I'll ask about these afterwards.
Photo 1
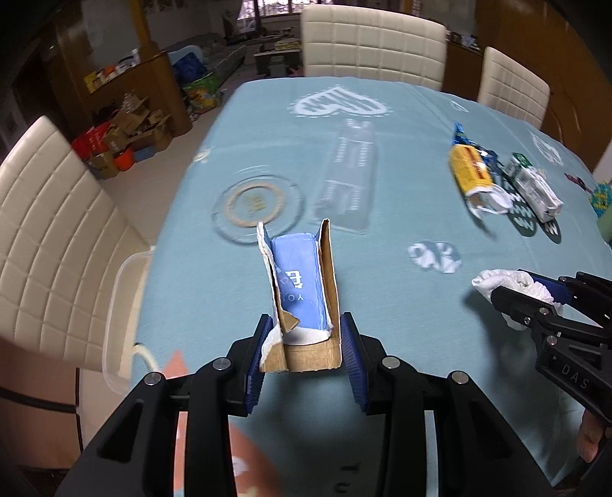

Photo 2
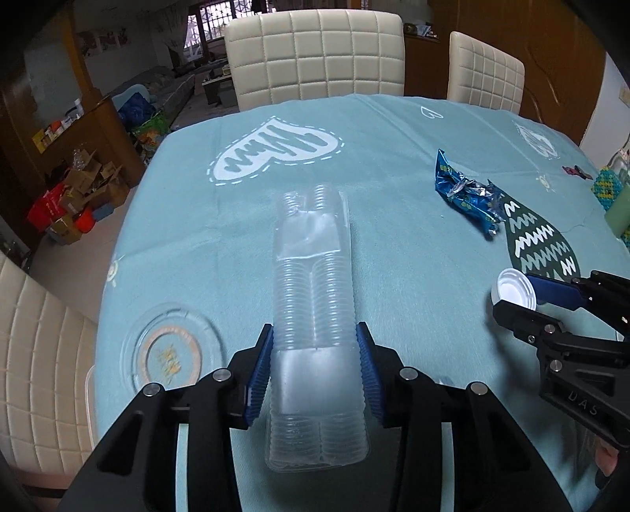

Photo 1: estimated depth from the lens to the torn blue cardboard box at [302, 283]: 0.114 metres
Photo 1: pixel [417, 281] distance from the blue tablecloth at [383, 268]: 0.030 metres
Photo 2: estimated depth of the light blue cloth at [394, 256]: 0.181 metres
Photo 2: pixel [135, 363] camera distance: 0.141 metres
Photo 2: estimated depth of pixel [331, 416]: 0.093 metres
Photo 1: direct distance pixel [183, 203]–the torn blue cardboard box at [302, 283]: 0.189 metres
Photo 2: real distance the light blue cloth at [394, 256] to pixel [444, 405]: 0.131 metres
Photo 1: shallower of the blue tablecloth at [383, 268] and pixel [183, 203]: the blue tablecloth at [383, 268]
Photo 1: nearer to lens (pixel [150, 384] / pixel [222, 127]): pixel [150, 384]
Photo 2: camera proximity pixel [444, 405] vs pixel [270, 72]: pixel [444, 405]
